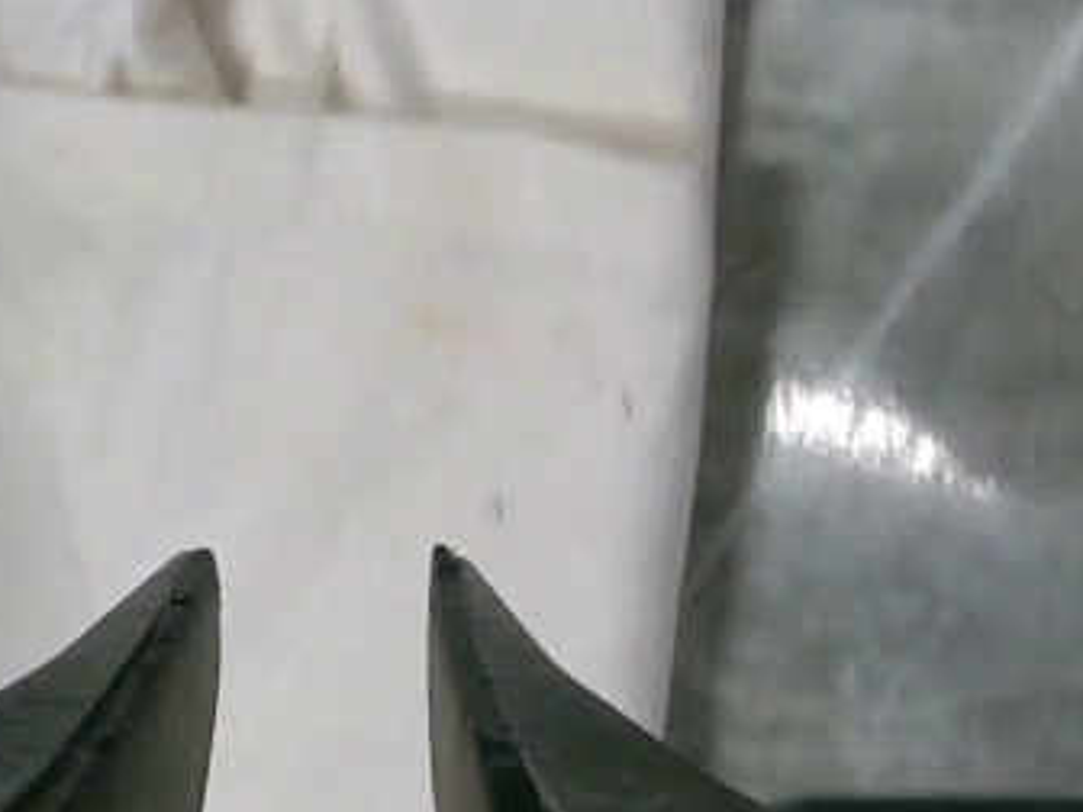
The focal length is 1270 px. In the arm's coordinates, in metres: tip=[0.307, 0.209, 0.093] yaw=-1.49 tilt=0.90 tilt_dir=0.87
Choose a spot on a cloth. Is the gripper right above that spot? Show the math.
Cloth: at (275, 304)
Going straight down, the gripper lands at: (631, 450)
Offset right in the picture ≈ -0.075 m
Offset up in the picture ≈ 0.013 m
Picture right, in the arm's axes = (cos(yaw), sin(yaw)) = (cos(-1.49), sin(-1.49)) = (0.081, -0.997)
Picture up, in the arm's axes = (-sin(yaw), cos(yaw)) = (0.997, 0.081)
Move = offset right × picture right + offset up × picture up = -0.075 × (0.081, -0.997) + 0.013 × (0.997, 0.081) = (0.007, 0.076) m
Target = tip + move = (0.307, 0.209) + (0.007, 0.076) = (0.314, 0.285) m
Length of the move = √(0.007² + 0.076²) = 0.076 m
Lined up (within 0.02 m)? 0.076 ≥ 0.02, so no
